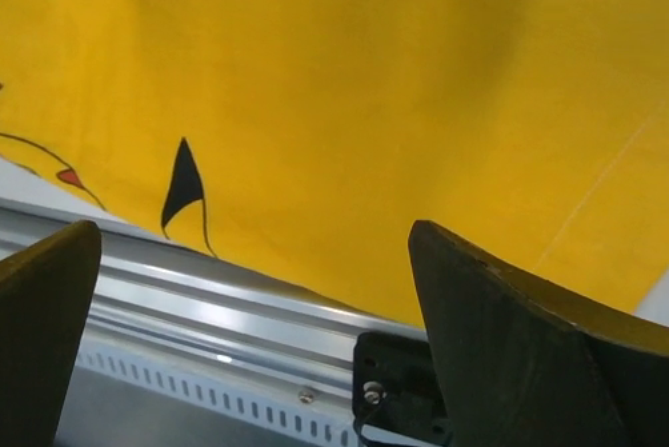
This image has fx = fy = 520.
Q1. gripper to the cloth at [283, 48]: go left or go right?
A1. right

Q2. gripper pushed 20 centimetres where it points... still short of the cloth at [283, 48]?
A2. nope

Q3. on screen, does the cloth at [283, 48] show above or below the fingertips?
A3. above

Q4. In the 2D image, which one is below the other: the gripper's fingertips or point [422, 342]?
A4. point [422, 342]

